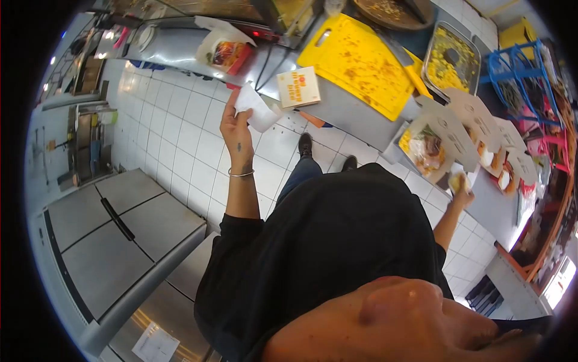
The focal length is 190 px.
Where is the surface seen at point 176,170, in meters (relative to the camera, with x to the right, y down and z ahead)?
(-1.494, -0.102, 1.685)

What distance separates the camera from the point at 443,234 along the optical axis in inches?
15.44

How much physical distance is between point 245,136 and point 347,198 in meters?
0.213

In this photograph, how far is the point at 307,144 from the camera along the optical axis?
4.460ft

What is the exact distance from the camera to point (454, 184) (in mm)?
463

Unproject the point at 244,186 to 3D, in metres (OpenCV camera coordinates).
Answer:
(-0.132, 0.014, 0.359)

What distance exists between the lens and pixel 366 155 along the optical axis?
4.478 ft

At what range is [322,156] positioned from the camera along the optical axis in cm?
141.7

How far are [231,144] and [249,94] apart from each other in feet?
0.368

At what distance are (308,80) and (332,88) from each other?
81 millimetres

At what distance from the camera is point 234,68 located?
514mm

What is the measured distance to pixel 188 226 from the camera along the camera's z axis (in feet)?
4.830

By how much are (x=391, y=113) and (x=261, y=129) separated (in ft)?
1.225

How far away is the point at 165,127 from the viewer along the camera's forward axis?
157.5 centimetres

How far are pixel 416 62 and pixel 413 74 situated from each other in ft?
0.189

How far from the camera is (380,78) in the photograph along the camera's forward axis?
46.0 cm

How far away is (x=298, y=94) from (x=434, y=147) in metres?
0.428

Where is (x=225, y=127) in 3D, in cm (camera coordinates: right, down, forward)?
(-16.5, -10.1, 32.5)
